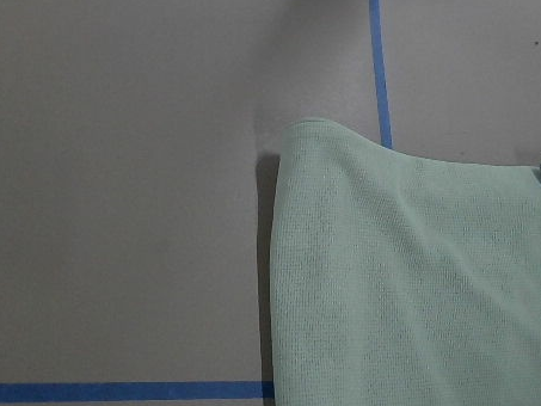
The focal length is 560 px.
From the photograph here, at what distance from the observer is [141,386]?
12.87 inches

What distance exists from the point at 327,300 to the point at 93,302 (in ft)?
0.49

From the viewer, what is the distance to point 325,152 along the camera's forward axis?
398 millimetres

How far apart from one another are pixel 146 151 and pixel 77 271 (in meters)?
0.09

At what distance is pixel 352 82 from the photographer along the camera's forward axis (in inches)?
17.91

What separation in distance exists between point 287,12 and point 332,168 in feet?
0.48

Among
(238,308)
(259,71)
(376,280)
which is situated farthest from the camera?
(259,71)

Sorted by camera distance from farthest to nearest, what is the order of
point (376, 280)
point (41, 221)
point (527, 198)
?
point (527, 198), point (376, 280), point (41, 221)

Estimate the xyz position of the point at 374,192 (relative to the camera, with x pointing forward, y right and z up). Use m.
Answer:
(0.415, 0.078, 0.008)

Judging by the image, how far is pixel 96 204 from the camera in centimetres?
35.3

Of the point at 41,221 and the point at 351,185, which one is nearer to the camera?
the point at 41,221

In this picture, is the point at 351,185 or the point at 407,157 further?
the point at 407,157

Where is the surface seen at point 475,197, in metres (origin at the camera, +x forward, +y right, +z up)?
(0.455, 0.169, 0.004)

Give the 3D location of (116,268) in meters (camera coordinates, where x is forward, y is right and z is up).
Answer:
(0.344, -0.094, -0.040)

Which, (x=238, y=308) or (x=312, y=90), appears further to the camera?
(x=312, y=90)

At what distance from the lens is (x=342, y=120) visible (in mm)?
440

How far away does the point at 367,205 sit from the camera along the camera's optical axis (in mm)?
409

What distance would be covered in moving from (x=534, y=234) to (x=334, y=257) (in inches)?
7.54

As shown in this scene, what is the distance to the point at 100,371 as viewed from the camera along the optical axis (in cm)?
32.2

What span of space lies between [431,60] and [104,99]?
288 mm

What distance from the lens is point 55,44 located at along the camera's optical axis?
379mm

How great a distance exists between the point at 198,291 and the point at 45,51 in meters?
0.19

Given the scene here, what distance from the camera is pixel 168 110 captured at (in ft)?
1.28
